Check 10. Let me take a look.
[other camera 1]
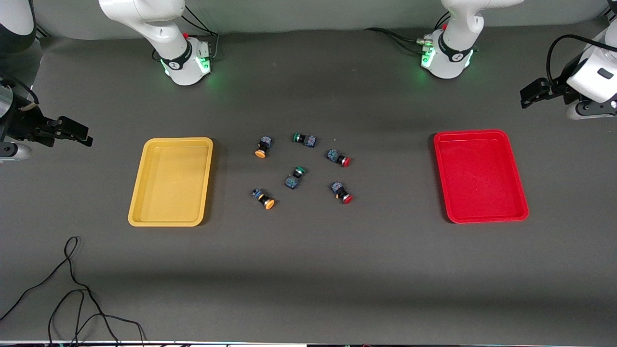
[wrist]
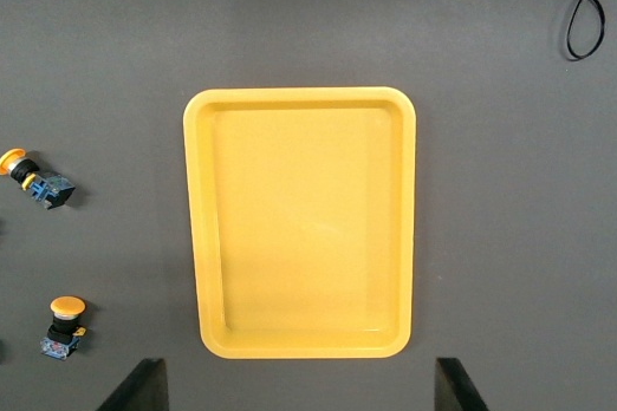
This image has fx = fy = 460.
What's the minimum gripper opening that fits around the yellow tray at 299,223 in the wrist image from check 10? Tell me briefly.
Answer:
About 26.8 cm, judging by the image.
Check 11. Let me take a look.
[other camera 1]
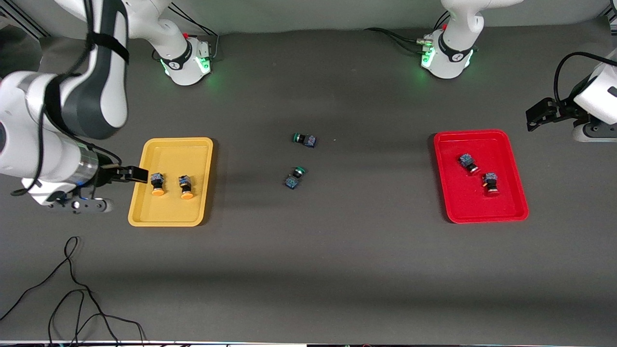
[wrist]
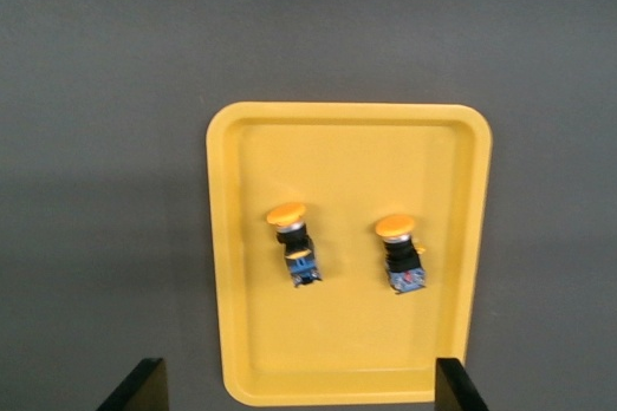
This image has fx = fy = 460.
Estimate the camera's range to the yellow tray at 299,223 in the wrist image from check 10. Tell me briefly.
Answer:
That's 57.5 cm.
